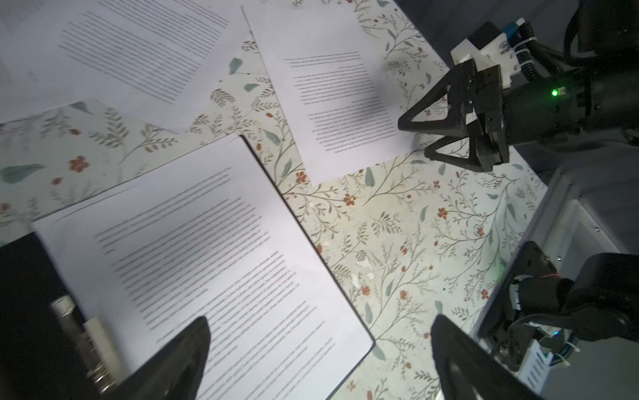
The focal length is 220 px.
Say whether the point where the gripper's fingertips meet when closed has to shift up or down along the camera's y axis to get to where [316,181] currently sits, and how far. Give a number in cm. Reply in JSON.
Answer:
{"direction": "up", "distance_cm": 7.5}

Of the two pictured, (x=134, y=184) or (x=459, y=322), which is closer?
(x=134, y=184)

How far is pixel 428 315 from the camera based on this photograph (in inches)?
12.22

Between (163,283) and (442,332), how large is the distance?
258 mm

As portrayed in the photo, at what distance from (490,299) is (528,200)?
0.21 meters

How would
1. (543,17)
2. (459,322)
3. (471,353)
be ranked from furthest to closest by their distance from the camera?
(543,17) → (459,322) → (471,353)

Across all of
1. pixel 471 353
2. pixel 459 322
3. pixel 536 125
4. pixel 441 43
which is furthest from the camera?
pixel 441 43

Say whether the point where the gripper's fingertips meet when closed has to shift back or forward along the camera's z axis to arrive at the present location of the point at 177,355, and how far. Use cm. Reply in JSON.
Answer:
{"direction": "back", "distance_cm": 2.1}

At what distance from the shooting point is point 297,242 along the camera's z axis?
282mm

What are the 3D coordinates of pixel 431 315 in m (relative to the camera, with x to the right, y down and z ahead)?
(0.155, 0.150, 0.311)

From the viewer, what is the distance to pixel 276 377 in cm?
24.0

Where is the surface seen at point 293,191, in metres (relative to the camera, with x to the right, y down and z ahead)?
(-0.036, -0.011, 0.302)

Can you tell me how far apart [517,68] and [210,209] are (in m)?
0.38

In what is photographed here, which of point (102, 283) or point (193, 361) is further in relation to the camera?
point (102, 283)

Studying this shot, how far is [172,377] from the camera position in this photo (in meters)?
0.07

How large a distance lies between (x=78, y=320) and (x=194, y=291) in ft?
0.32

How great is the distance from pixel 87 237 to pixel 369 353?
0.33 m

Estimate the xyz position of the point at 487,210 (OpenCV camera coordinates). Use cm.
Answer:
(29.4, 1.7, 39.3)

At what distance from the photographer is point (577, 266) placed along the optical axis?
0.42 metres

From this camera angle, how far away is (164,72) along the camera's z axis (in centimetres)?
29.4

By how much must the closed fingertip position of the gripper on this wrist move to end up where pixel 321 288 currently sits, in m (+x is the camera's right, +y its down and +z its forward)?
(0.003, 0.050, 0.182)

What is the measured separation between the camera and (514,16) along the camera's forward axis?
1.353 ft

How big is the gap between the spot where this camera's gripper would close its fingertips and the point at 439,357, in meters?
0.05

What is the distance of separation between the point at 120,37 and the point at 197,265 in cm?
29.4

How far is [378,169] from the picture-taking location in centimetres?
35.0

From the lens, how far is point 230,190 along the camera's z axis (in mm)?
276

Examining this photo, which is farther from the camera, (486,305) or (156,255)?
(486,305)
